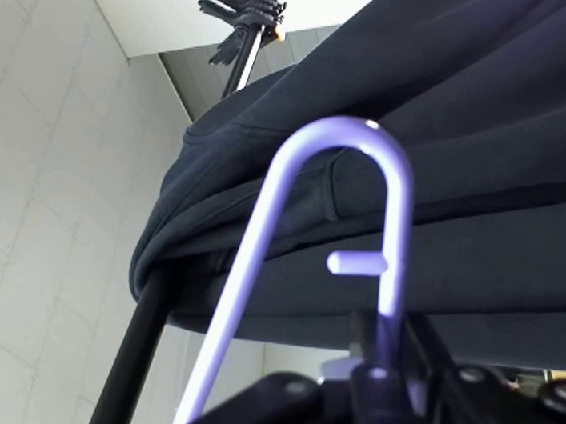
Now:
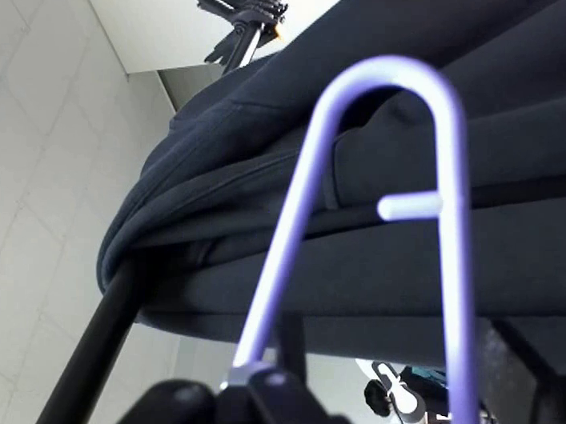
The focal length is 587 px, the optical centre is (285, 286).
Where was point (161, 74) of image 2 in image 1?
[162, 56]
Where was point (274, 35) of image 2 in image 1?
[274, 36]
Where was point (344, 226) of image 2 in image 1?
[345, 233]
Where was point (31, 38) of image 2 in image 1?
[33, 28]
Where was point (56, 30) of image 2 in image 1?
[56, 19]
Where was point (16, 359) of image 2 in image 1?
[36, 345]
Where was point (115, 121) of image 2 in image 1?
[119, 106]
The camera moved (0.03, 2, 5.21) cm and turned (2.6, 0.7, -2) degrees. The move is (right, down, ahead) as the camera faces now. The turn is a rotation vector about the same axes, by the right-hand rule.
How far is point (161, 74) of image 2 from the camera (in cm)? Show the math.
Same point in image 1: (162, 56)
Lens distortion: small
Corrected for the turn = (162, 56) rotated by (-2.6, -0.7, 2) degrees = (164, 81)
Shift in y = 81 - 74 = 7 px, too small to triangulate
Depth by eye ~ 302.1 cm
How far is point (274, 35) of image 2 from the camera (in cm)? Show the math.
Same point in image 1: (274, 36)
Lens distortion: small
Corrected for the turn = (274, 36) rotated by (-2.6, -0.7, 2) degrees = (275, 66)
Shift in y = 66 - 35 = 31 px
Pixels from centre = 66 - 286 = -220 px
Depth = (focal length * move down - pixels from centre * move ahead) / shift = (587 * 2 - (-220) * 5.21) / 31 = (1174 - (-1146.2)) / 31 = 2320.2 / 31 = 74.8 cm
